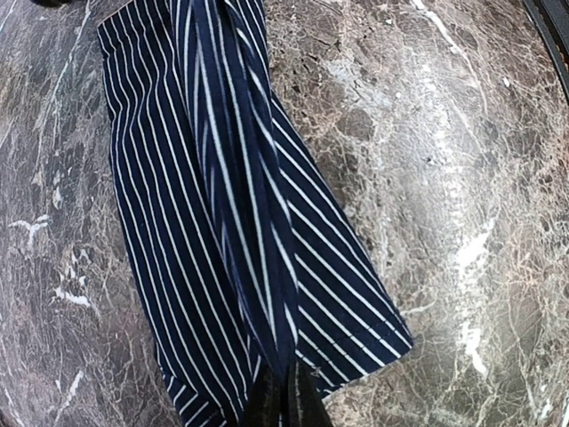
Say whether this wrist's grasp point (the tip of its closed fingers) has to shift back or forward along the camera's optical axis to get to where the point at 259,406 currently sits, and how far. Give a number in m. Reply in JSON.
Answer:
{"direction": "back", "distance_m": 0.027}

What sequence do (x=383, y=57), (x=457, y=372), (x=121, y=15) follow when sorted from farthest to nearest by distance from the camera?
(x=121, y=15)
(x=383, y=57)
(x=457, y=372)

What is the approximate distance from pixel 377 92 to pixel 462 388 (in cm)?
15.0

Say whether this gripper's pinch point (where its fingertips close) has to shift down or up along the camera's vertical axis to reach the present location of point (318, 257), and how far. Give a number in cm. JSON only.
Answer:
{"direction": "up", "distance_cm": 3.6}

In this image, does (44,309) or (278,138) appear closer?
(278,138)

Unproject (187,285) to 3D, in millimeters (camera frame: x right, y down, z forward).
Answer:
(-45, 35, 145)

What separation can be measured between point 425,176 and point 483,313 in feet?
0.228

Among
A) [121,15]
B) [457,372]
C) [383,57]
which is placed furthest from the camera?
[121,15]

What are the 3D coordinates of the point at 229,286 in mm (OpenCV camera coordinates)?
(-22, 34, 141)

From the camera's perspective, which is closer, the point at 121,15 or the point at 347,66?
the point at 347,66

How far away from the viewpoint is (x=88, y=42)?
18.9 centimetres

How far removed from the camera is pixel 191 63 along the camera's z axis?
0.139 meters

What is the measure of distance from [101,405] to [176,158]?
173 millimetres

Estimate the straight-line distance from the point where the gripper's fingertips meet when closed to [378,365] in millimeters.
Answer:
55

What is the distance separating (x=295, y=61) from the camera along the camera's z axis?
14.5 cm

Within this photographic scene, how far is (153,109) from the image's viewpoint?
156 mm

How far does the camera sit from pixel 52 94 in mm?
194

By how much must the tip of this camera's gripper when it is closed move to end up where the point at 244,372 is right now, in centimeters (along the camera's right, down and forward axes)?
(-1.9, 2.4, 4.5)

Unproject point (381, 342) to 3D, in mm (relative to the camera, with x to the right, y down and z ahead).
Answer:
(47, 57, 123)

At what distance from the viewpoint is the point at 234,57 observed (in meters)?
0.138

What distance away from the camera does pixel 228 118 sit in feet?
0.455

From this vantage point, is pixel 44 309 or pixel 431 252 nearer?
pixel 431 252

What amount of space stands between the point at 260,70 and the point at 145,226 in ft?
0.329

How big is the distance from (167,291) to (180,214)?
0.132 ft

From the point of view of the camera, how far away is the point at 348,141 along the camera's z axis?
0.135 m

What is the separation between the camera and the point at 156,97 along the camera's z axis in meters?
0.156

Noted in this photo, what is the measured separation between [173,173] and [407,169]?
114 mm
